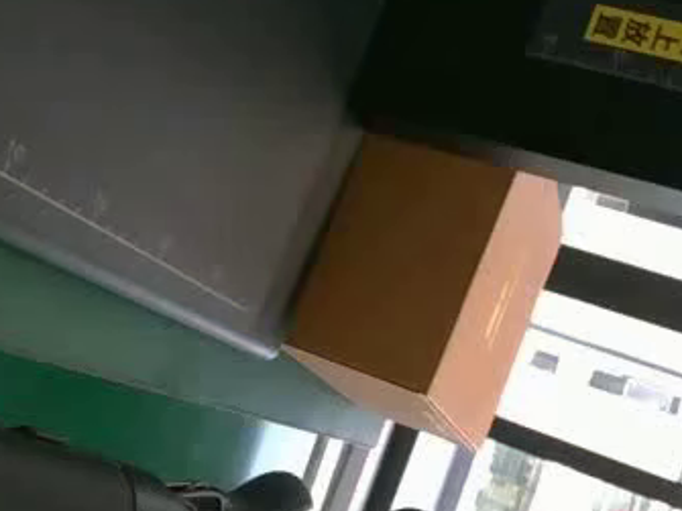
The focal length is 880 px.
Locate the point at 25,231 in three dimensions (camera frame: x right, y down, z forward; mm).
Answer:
(-109, -8, 314)

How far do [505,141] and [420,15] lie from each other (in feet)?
0.298

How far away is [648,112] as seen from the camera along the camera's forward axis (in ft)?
1.431

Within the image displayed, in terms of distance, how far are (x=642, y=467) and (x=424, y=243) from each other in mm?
2694

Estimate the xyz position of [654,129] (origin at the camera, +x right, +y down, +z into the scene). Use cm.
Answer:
(15.8, -6.3, 43.4)

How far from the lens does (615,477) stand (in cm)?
292.9

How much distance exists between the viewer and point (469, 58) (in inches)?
18.76

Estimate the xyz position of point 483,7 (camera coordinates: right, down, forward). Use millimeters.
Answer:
(79, -135, 481)

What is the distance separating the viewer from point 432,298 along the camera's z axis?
518 mm

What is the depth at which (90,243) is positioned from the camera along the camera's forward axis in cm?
34.3

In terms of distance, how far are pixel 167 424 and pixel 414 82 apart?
0.794ft

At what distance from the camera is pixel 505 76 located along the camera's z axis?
467 millimetres

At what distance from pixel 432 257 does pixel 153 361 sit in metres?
0.170

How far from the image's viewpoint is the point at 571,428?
10.035 ft

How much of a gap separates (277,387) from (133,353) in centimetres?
18.0

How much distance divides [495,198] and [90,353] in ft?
0.805

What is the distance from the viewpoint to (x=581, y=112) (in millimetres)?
448

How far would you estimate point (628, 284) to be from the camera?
3158 millimetres
